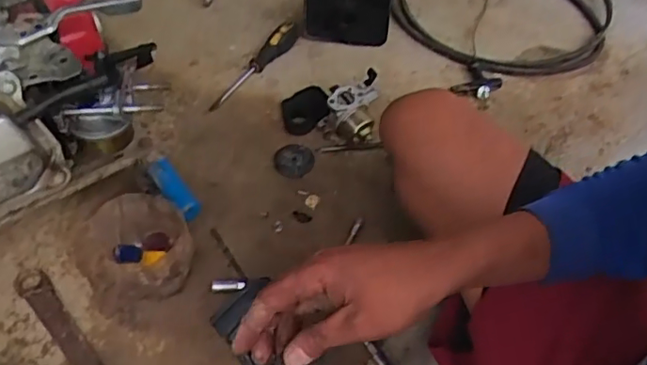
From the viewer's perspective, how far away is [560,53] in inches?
38.19

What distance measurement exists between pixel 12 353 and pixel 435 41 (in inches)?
30.30

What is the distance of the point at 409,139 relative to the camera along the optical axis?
0.593 m

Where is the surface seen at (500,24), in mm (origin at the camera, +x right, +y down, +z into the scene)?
(321, -285, 1038)

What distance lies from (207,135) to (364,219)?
265mm

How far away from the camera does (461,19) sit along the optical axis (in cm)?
103.2

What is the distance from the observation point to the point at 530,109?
883mm

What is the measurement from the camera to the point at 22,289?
643mm

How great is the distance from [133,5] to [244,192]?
0.995ft

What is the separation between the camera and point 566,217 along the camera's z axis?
1.500 ft

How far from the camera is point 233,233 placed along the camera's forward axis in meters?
0.706

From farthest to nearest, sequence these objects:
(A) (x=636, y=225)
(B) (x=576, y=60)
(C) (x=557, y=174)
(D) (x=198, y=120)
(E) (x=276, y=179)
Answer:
(B) (x=576, y=60), (D) (x=198, y=120), (E) (x=276, y=179), (C) (x=557, y=174), (A) (x=636, y=225)

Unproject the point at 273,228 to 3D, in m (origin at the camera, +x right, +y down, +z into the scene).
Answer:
(-0.063, 0.058, 0.723)

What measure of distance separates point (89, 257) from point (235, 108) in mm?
301

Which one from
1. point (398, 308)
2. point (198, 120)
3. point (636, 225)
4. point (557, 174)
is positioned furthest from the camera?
point (198, 120)

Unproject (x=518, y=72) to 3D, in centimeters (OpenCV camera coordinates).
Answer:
(31.7, -17.8, 93.3)

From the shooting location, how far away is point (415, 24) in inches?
40.30

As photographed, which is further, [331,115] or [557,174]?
[331,115]

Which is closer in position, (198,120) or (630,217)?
(630,217)

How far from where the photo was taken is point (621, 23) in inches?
39.92

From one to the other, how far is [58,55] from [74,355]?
324 mm

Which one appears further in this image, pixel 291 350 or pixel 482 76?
pixel 482 76

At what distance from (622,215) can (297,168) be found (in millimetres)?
427
